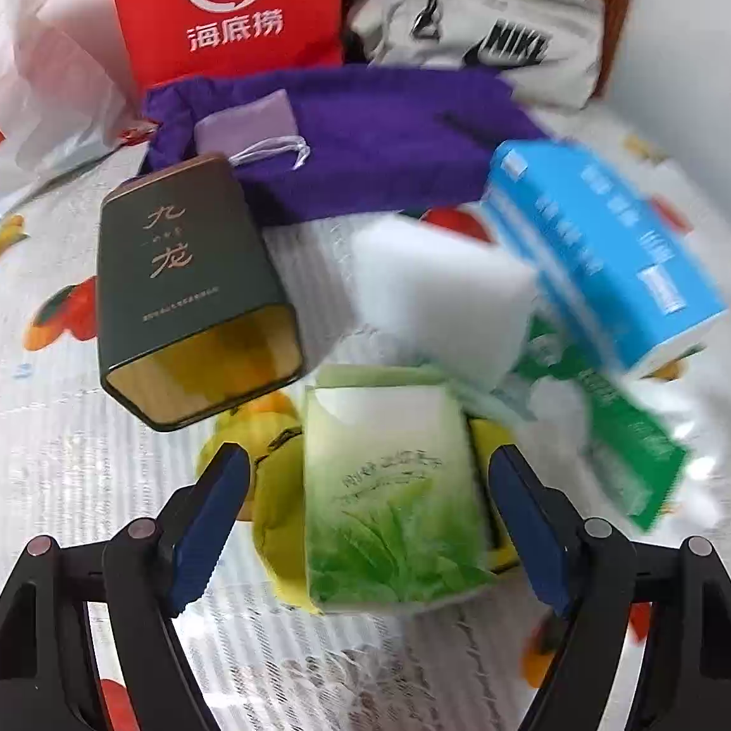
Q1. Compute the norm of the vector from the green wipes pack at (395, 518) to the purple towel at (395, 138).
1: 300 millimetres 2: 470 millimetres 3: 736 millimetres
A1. 1

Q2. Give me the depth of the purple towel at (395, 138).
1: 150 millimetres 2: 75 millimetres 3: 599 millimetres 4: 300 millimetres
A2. 4

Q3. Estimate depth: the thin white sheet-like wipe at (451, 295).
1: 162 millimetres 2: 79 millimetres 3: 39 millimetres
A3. 1

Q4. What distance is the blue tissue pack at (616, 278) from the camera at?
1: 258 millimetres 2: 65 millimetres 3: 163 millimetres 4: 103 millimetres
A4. 3

